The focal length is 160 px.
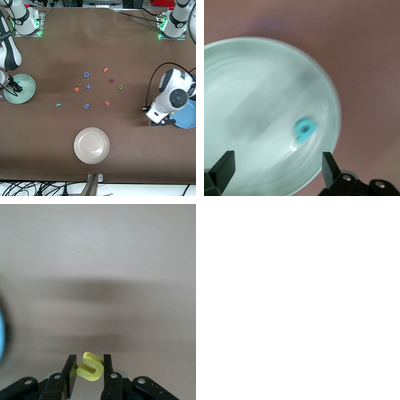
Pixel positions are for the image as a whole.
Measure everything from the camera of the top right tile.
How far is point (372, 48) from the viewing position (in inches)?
8.06

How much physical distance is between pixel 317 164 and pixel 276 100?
10.1cm

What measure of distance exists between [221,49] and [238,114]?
0.071m

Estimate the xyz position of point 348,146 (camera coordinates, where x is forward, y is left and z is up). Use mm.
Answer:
(240, -68, -72)

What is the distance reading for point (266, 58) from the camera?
16.2cm

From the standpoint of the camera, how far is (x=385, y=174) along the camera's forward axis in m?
0.284

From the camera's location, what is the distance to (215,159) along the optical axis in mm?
179

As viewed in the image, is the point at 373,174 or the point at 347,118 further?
the point at 373,174

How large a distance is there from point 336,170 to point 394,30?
0.187m

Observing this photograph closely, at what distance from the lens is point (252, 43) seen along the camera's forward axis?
145mm

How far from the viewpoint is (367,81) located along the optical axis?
0.712 feet

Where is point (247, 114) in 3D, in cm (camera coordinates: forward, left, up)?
(17.7, 6.2, -1.9)

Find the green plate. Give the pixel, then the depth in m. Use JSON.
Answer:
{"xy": [219, 102], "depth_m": 0.163}

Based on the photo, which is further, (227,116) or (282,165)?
(282,165)

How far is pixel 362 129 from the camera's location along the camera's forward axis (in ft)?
0.783

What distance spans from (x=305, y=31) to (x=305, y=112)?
3.69 inches

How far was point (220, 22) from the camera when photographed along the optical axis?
0.486ft

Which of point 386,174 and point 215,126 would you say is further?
point 386,174
